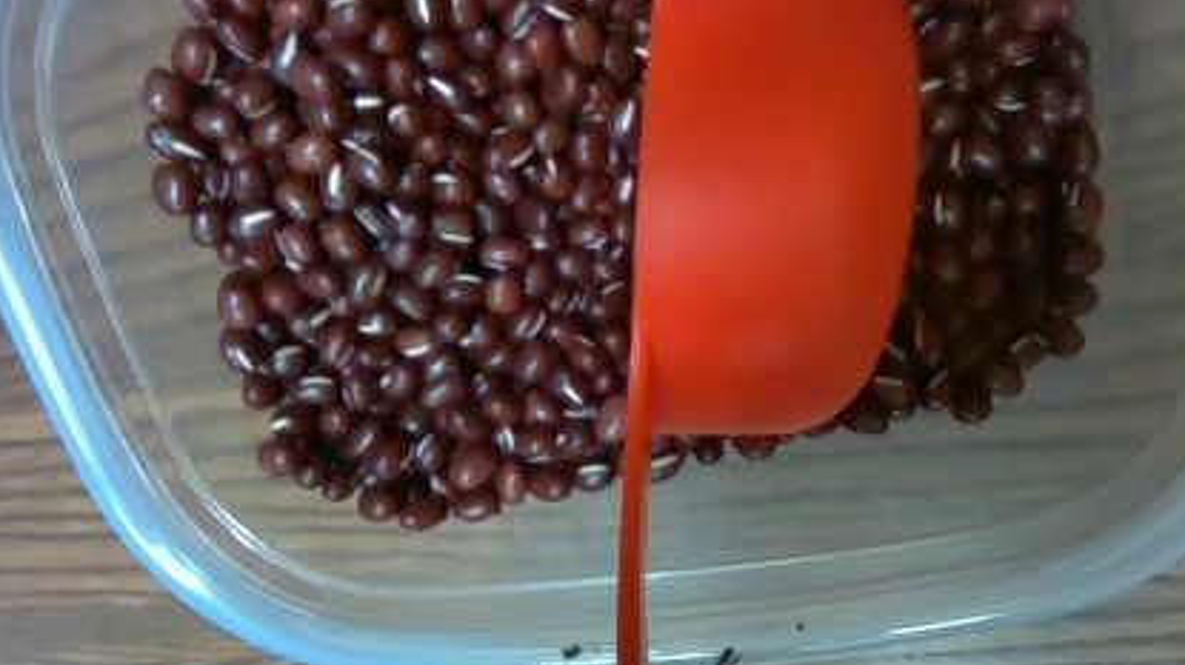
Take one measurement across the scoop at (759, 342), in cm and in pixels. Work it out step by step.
Actual span ≈ 2.8 cm
Opposite edges: (633, 332), (877, 353)
Span in pixels = √((877 − 633)² + (353 − 332)²) = 245 px
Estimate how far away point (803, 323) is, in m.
0.098
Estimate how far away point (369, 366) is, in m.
0.147
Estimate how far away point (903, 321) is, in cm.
14.4
